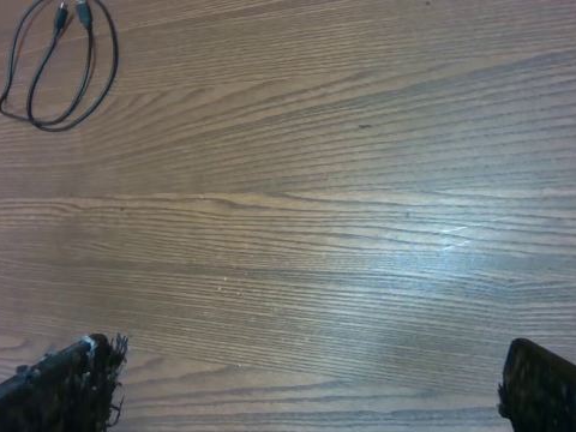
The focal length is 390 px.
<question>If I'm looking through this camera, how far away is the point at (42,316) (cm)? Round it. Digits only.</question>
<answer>45</answer>
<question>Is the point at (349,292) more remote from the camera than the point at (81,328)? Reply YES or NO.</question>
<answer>NO.</answer>
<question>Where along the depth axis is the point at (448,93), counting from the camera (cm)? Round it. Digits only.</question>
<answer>34</answer>
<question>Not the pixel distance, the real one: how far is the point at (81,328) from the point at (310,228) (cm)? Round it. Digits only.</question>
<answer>27</answer>
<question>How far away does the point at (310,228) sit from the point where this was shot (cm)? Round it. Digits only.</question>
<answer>36</answer>
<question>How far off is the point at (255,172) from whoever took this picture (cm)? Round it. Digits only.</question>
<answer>39</answer>
